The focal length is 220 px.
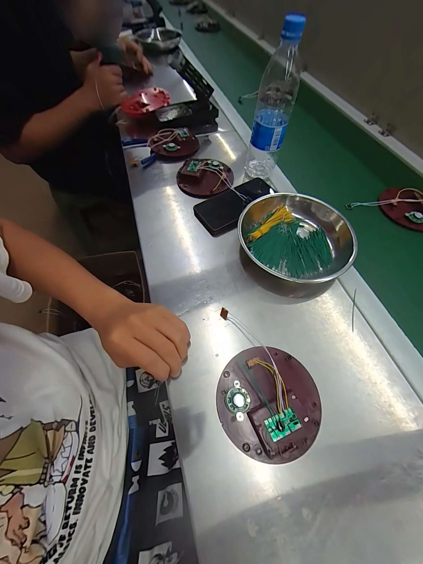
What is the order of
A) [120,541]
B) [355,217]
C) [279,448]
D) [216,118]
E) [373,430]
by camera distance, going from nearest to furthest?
1. [279,448]
2. [373,430]
3. [120,541]
4. [355,217]
5. [216,118]

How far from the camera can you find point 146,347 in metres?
0.240

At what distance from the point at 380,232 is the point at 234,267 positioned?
0.323 meters

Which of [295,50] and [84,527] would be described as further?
[295,50]

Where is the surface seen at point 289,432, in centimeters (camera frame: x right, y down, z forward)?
(8.4, 16.2, 23.5)

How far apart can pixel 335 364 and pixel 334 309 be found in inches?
3.20

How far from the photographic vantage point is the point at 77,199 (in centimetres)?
90.8

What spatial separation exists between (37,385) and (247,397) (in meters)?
0.288

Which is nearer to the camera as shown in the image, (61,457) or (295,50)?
(61,457)

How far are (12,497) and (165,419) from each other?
7.72 inches

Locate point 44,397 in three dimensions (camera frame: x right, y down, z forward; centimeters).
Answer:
(-23.7, 16.4, 31.2)

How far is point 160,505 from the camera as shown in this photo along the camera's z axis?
0.326 m

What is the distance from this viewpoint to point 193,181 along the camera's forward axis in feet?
1.517

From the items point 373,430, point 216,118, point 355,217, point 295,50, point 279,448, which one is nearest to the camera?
point 279,448

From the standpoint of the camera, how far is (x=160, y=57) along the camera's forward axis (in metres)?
0.937

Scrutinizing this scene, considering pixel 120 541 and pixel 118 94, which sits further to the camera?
pixel 118 94

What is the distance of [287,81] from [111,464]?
637mm

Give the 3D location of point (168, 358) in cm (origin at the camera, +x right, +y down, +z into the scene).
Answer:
(-4.9, 8.8, 24.9)

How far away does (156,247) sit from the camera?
1.290 ft

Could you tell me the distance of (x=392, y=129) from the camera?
567 millimetres

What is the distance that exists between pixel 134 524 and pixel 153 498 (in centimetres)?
3.2

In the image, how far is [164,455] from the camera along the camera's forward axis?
351mm

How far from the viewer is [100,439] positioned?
0.308 meters
